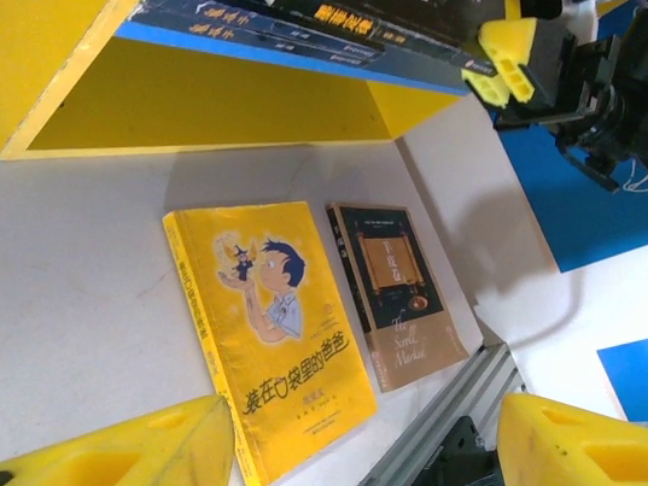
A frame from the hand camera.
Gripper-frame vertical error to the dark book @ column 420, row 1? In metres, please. The TCP, moving up or down in the tool frame to center on the dark book @ column 420, row 1, needs to go 0.079 m up.
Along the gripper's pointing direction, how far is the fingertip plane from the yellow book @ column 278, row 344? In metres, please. The gripper's remaining advance to be level with the yellow book @ column 278, row 344 is 0.238 m.
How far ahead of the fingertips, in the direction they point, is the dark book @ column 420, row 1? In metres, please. The gripper's remaining advance to be level with the dark book @ column 420, row 1 is 0.256 m.
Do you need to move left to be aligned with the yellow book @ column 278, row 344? Yes.
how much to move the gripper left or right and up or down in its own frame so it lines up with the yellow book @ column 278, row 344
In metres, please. The sideways and vertical offset from the gripper's axis to the yellow book @ column 278, row 344 is 0.067 m left and 0.167 m down.
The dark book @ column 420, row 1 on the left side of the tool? No.
